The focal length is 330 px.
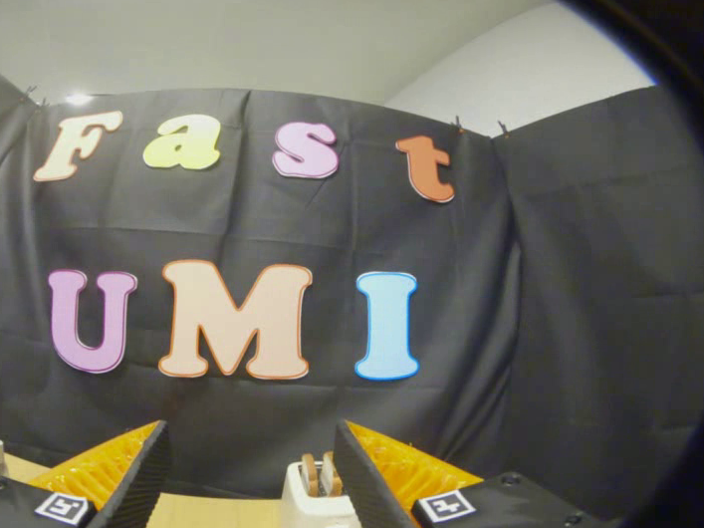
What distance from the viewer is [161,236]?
723mm

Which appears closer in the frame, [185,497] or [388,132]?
[185,497]

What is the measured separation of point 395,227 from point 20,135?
119.6cm

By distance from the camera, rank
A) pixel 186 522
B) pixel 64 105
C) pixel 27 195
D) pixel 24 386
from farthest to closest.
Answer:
1. pixel 64 105
2. pixel 27 195
3. pixel 24 386
4. pixel 186 522

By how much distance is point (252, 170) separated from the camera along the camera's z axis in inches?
34.80

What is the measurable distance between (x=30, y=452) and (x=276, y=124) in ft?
4.734

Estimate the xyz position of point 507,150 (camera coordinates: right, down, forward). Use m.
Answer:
(0.694, -0.539, 1.158)

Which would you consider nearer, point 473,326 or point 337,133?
point 473,326

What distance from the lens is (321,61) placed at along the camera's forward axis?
2.007 meters

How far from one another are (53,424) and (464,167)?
1674 mm

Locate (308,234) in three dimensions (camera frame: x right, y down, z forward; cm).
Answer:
(-11.7, -9.2, 87.1)

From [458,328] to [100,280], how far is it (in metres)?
1.005

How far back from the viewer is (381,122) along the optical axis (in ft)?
3.716

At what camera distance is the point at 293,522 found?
1.151ft

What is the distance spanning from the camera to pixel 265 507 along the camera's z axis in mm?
513

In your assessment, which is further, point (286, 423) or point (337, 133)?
point (337, 133)

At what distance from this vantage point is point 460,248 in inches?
39.48

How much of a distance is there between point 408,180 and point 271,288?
24.40 inches

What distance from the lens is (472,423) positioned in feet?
2.650

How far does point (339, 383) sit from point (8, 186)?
1.120 meters

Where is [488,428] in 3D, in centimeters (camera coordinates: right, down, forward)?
(47.4, 54.0, 81.3)

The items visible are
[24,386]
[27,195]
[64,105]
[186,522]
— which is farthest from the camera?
[64,105]

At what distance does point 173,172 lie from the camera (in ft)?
2.584
